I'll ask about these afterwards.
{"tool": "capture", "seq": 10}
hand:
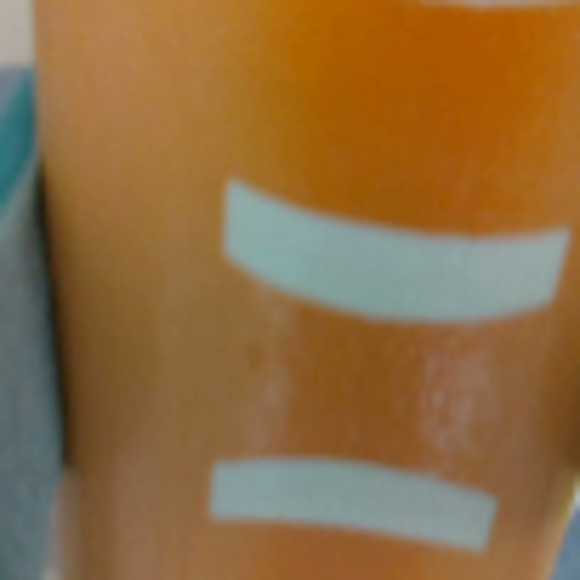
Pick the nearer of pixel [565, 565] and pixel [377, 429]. Pixel [377, 429]
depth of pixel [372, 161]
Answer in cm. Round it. Approximately 5 centimetres
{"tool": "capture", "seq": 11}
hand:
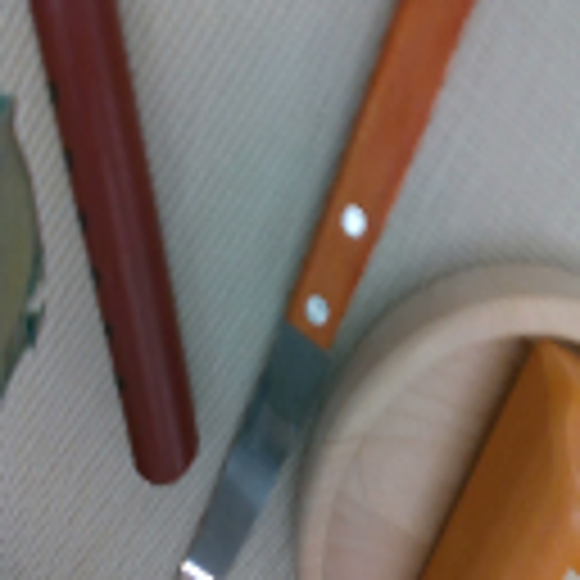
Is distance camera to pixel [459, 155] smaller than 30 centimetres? Yes
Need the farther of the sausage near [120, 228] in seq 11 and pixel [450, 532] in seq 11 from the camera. Pixel [450, 532] in seq 11
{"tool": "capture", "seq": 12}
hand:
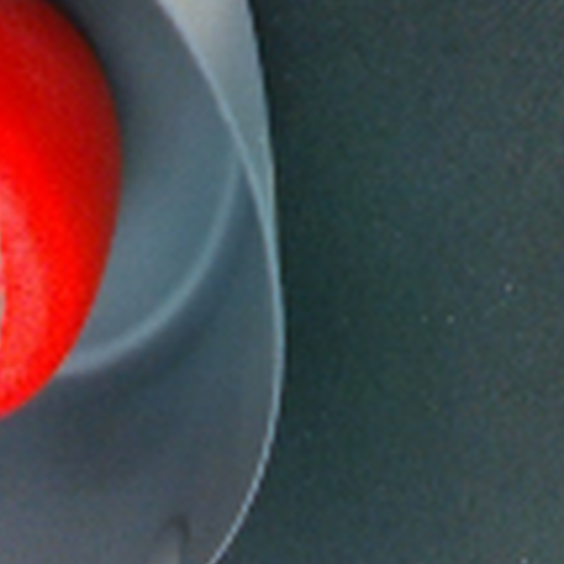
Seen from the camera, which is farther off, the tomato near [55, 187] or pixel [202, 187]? Pixel [202, 187]
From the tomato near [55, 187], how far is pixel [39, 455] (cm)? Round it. Approximately 7 centimetres
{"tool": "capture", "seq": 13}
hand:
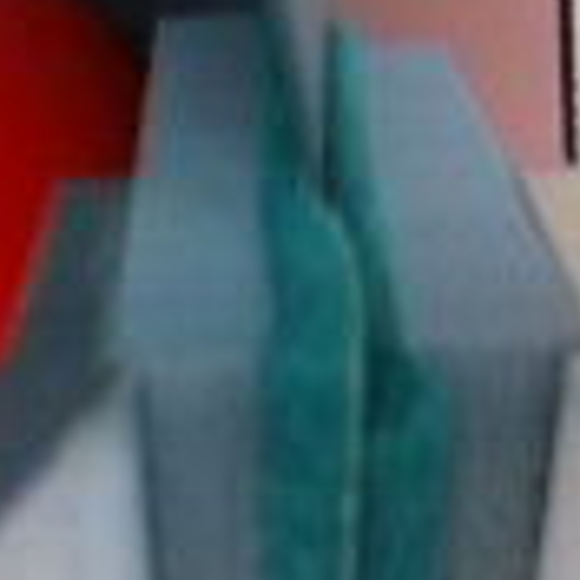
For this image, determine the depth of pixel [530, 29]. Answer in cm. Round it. Approximately 22 centimetres
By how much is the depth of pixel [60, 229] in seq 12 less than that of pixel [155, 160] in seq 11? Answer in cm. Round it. 3 centimetres
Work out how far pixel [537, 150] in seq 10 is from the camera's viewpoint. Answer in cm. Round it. Approximately 5 centimetres
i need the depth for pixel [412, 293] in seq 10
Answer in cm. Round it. Approximately 5 centimetres
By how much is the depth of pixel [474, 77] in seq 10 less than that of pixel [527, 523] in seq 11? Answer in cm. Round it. 10 centimetres
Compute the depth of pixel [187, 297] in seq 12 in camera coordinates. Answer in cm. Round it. Approximately 16 centimetres
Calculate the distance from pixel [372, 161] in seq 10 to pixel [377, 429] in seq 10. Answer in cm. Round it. Approximately 2 centimetres
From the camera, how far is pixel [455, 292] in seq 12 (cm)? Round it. Approximately 15 centimetres
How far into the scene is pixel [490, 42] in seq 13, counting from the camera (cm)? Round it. Approximately 22 centimetres
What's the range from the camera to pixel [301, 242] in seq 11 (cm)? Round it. Approximately 15 centimetres
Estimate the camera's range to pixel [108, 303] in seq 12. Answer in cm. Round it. Approximately 16 centimetres
